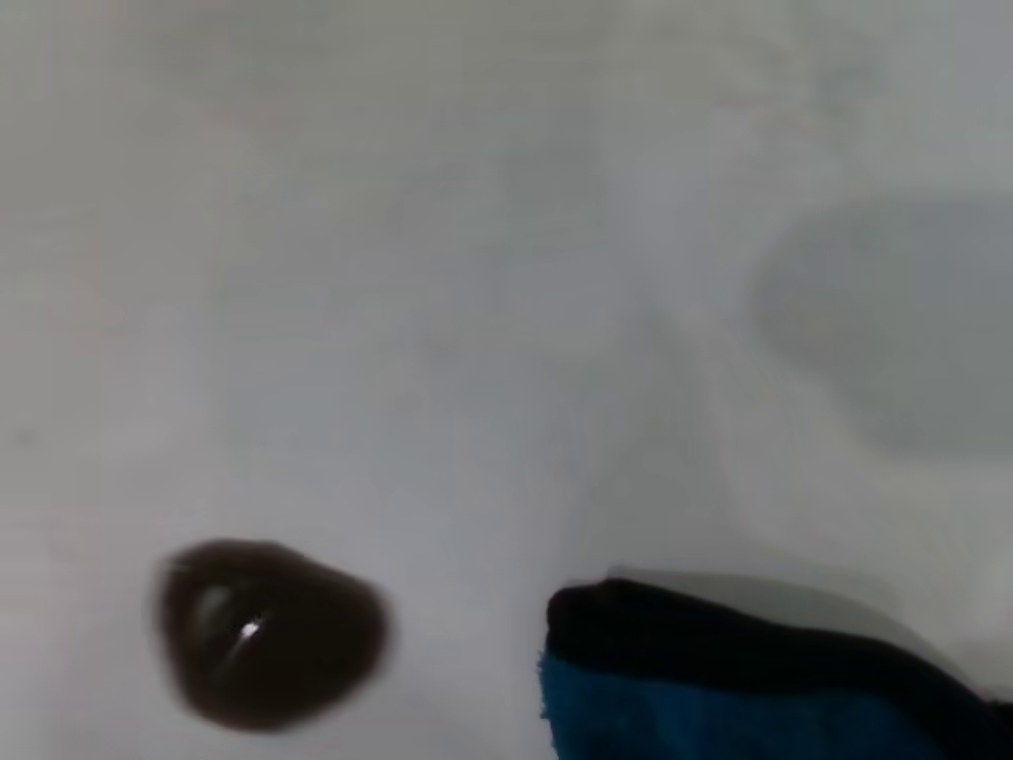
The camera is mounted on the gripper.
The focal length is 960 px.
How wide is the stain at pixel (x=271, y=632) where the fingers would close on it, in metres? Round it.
It's about 0.05 m across.

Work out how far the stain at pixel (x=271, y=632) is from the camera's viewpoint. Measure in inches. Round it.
Around 8 in.

